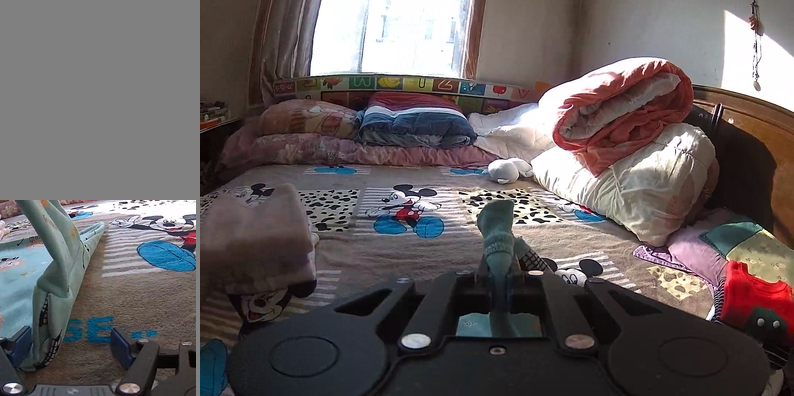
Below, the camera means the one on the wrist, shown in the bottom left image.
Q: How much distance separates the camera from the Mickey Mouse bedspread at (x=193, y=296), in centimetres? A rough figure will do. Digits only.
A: 19
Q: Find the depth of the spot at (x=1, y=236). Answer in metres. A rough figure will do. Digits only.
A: 0.60
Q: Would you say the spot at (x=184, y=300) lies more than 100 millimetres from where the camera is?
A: Yes.
